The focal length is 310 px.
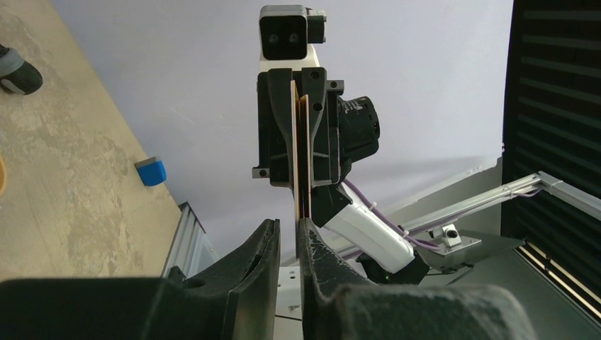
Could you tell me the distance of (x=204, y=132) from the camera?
2.242ft

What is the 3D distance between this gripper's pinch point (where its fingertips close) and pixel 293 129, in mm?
79

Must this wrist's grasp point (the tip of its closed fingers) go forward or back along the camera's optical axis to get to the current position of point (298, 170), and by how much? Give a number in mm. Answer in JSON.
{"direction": "forward", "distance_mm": 50}

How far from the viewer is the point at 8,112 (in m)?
0.346

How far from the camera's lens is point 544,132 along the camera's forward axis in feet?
7.412

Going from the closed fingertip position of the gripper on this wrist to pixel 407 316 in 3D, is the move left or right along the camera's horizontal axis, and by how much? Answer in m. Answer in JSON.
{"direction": "right", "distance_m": 0.018}

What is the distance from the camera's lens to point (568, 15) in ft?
5.841

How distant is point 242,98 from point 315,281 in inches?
25.19

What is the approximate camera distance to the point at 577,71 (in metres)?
1.854

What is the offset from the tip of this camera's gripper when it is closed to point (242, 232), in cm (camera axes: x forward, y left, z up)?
(68.2, 16.2, -13.8)

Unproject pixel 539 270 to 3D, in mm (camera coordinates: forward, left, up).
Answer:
(2939, -2291, -950)

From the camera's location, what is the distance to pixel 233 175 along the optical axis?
2.467ft

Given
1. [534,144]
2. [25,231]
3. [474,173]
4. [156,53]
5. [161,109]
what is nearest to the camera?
[25,231]

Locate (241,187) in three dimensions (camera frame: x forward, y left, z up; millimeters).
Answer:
(775, 162, -36)

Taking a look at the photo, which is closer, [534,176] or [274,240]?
[274,240]

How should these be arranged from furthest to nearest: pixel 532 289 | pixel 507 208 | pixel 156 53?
pixel 507 208
pixel 532 289
pixel 156 53

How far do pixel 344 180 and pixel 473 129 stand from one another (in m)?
0.641

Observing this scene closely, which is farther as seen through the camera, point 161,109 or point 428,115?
point 428,115

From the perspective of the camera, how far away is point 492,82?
82.9cm

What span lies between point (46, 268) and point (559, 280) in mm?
3667

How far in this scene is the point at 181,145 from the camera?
68.3 centimetres

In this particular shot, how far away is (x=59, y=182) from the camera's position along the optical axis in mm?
381

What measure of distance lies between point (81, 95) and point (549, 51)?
2.547 meters

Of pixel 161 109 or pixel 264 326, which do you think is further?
pixel 161 109

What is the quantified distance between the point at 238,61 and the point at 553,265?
3414 mm

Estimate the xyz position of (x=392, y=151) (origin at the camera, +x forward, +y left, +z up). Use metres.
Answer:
(0.853, -0.246, 0.061)

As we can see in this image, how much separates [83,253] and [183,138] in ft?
1.137
